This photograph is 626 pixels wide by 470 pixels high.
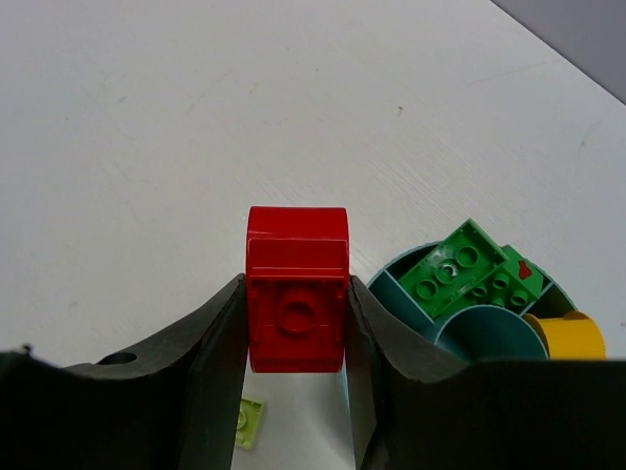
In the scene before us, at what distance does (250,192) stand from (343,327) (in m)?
0.24

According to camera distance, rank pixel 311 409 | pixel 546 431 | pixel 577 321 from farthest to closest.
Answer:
pixel 311 409, pixel 577 321, pixel 546 431

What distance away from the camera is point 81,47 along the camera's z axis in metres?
0.40

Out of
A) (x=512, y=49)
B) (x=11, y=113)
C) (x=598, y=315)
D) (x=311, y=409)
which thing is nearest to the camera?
(x=311, y=409)

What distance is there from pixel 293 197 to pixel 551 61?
0.974ft

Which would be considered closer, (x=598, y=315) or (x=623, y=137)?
(x=598, y=315)

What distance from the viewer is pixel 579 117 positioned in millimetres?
389

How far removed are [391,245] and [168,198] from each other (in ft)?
0.64

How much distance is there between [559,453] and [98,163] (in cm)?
40.2

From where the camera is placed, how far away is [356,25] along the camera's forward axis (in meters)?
0.42

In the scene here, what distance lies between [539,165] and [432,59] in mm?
145

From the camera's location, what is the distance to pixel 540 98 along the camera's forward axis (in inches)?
15.54

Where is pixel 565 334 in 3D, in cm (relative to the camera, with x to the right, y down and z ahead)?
(13.6, 5.4, 21.8)

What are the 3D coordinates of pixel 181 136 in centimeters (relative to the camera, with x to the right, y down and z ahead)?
(-11.9, -9.0, 37.4)

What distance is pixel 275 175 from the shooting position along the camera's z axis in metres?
0.36

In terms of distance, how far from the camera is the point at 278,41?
1.337 ft

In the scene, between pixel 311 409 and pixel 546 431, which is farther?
pixel 311 409

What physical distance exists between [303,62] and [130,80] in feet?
0.54

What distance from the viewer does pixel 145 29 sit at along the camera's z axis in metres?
0.41

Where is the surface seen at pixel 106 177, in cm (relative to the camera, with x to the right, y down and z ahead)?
(-18.0, -5.1, 36.0)

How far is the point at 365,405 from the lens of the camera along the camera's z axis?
0.09 meters

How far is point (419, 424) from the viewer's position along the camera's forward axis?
5.3 centimetres
